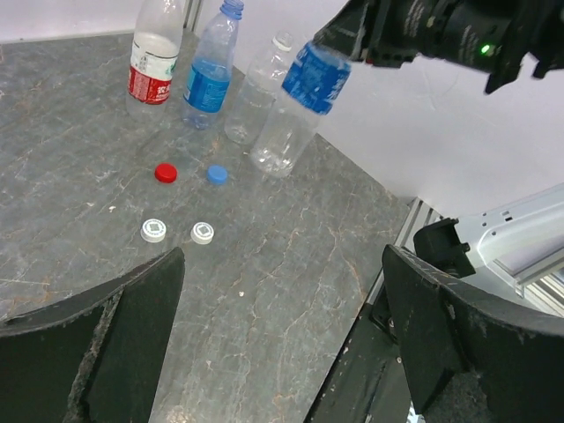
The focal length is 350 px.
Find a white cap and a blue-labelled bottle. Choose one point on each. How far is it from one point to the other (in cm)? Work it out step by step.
White cap: pixel (153, 229), depth ≈ 44.6 cm
Blue-labelled bottle: pixel (208, 81), depth ≈ 55.2 cm
Offset in the image plane ≈ 23.7 cm
Depth offset = 55.2 − 44.6 = 10.6 cm
Distance = √(offset in the image plane² + depth offset²) = √(23.7² + 10.6²) = 26.0 cm
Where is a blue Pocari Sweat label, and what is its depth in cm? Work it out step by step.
Location: (318, 75)
Edges: (302, 104), (328, 54)
Apparent span = √((328 − 302)² + (104 − 54)²) = 56 px
Actual span ≈ 6.4 cm
Distance = focal length × actual span / apparent span = 350 × 6.4 / 56 = 40.0 cm
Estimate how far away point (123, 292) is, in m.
0.095
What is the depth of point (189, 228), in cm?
48.4
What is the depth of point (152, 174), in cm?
51.5
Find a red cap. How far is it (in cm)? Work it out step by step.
Location: (165, 172)
Edges: (154, 173), (176, 173)
Apparent span = 176 − 154 = 22 px
Actual span ≈ 3.1 cm
Distance = focal length × actual span / apparent span = 350 × 3.1 / 22 = 49.3 cm
